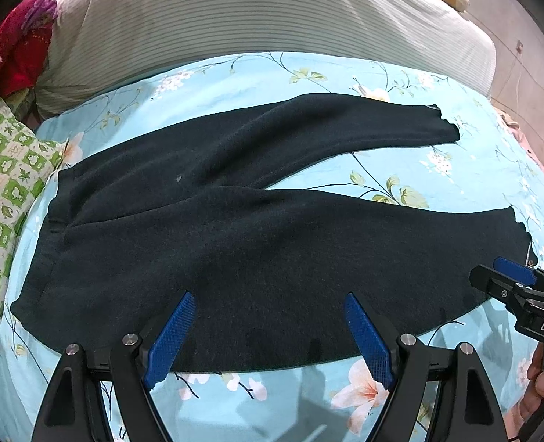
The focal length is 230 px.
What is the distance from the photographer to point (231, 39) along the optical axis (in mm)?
370

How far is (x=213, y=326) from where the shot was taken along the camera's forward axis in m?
0.168

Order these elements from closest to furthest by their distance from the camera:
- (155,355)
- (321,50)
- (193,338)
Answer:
(155,355) → (193,338) → (321,50)

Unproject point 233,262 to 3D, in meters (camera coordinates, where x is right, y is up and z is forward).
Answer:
(-0.033, -0.036, 0.191)

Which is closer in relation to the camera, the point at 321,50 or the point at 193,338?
the point at 193,338

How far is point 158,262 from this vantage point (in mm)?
193

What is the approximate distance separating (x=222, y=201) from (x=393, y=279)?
0.177 metres

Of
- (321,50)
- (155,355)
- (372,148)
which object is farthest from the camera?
(321,50)

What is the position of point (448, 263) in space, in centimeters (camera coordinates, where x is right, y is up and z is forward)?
(18.5, -4.2, 18.0)

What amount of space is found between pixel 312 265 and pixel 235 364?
0.353 feet

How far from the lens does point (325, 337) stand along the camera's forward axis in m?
0.161

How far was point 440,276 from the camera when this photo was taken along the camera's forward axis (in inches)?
6.86

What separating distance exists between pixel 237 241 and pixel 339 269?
93mm

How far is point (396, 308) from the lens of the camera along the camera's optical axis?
165 millimetres

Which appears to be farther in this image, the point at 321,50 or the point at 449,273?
the point at 321,50

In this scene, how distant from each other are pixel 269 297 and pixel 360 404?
0.416 feet

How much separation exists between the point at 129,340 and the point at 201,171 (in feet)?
0.631

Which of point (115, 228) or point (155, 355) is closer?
point (155, 355)

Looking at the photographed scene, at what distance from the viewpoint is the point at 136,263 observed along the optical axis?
7.67 inches

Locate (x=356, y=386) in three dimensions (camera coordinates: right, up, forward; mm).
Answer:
(70, -136, 139)

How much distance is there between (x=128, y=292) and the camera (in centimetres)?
17.6

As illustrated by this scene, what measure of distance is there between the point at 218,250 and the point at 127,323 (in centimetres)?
11.5

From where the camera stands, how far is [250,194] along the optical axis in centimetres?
21.6
